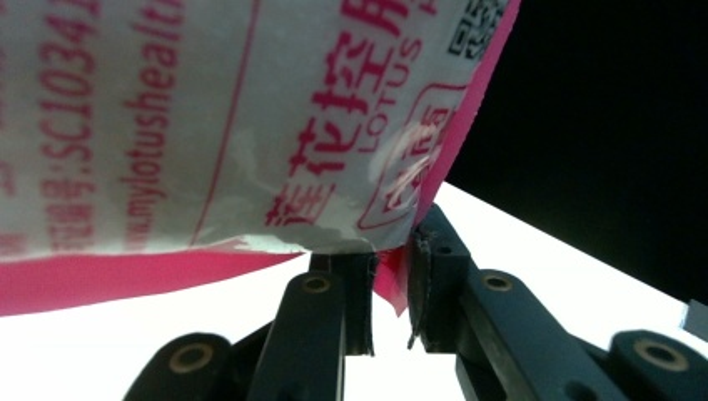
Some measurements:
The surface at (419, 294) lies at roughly 80 mm from the camera.
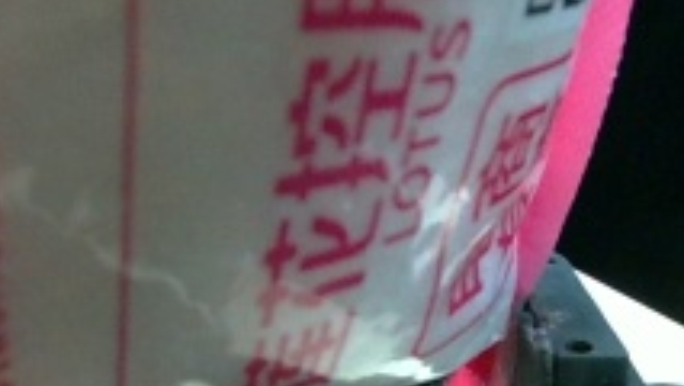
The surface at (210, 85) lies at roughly 47 mm from the camera.
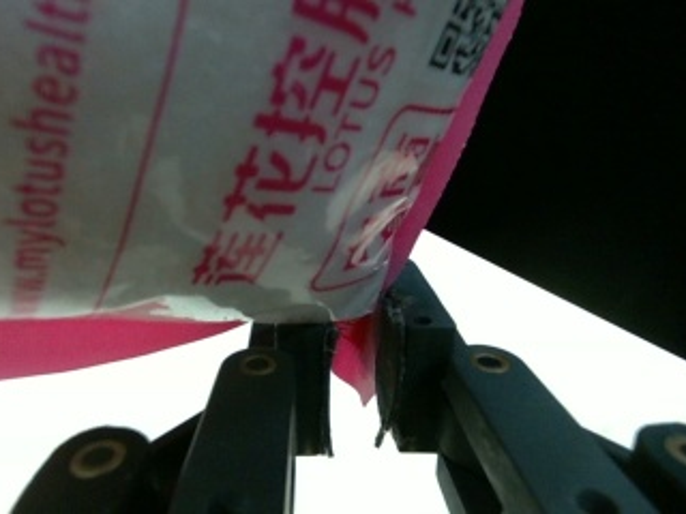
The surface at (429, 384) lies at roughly 77 mm from the camera.
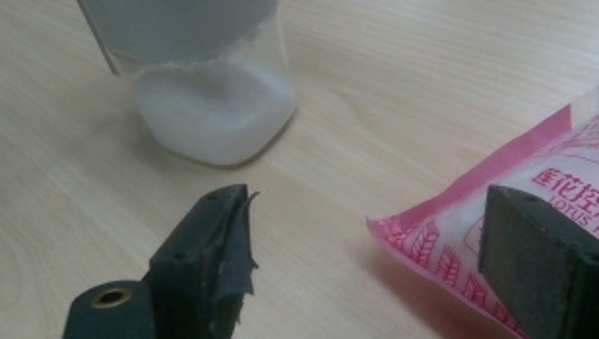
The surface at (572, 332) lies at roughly 66 mm from the camera.
